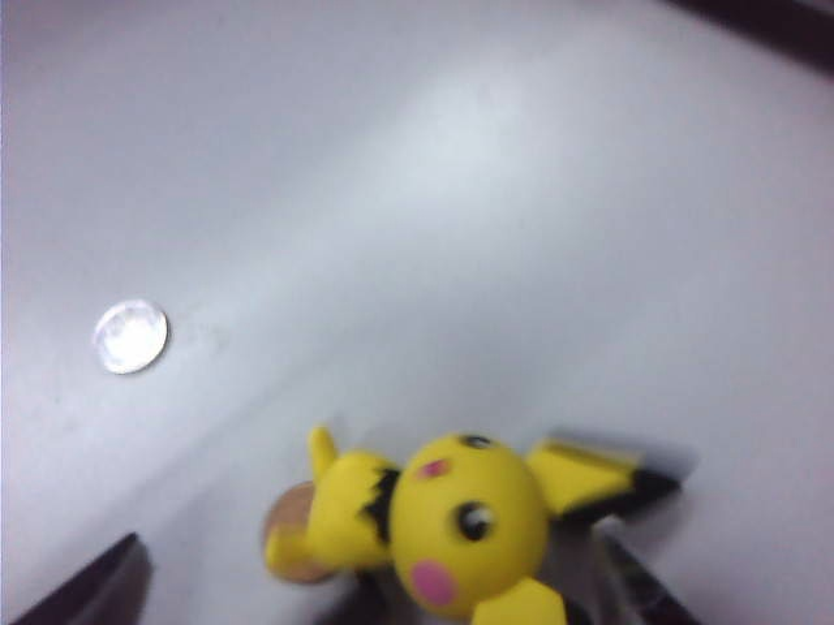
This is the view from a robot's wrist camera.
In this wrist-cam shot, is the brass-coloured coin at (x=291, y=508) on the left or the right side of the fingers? Left.
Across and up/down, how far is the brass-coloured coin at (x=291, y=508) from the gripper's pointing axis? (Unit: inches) Left: 0.8 inches and down: 0.9 inches.
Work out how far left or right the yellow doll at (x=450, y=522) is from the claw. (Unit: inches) Right: 0.5 inches.
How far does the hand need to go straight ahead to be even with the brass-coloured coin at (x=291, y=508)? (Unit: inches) 1.0 inches.
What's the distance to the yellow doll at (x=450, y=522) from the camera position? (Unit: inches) 3.9 inches.
